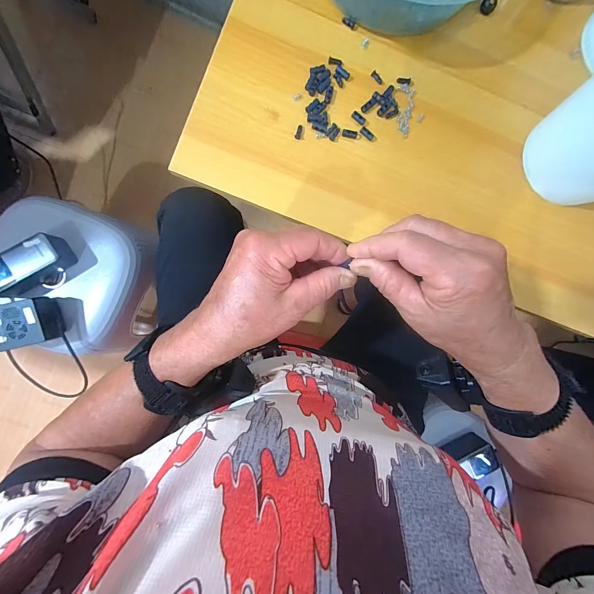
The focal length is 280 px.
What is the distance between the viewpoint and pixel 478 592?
5.33 inches

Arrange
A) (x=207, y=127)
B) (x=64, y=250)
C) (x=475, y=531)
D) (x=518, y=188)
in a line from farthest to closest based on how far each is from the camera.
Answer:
(x=64, y=250), (x=518, y=188), (x=207, y=127), (x=475, y=531)

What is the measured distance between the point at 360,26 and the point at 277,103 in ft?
0.453

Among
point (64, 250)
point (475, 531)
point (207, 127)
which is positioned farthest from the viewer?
point (64, 250)

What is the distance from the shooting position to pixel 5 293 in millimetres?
466

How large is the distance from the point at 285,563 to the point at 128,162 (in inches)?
37.61

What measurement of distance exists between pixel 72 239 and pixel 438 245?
0.597 metres

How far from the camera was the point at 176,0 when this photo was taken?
74.5 cm

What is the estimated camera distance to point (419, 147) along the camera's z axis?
0.351 m

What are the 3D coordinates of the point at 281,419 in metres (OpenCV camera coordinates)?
(-0.011, 0.090, 0.206)

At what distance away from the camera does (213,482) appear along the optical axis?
0.153 meters

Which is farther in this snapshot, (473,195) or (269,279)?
(473,195)

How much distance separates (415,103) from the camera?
0.348 m

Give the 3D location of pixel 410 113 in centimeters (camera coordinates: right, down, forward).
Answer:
(14.1, -22.7, 34.6)

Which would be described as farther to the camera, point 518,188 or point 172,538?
point 518,188

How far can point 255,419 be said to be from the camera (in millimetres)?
200

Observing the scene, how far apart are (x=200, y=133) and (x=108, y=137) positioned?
2.198 ft

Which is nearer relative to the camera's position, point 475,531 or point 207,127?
point 475,531

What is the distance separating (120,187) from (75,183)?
0.130 meters

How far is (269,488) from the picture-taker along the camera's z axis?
0.158 meters

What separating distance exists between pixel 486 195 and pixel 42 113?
103.4cm

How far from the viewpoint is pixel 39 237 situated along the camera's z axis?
45.2 centimetres

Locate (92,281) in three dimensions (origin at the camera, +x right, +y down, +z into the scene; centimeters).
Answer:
(-37.8, -2.9, 51.6)
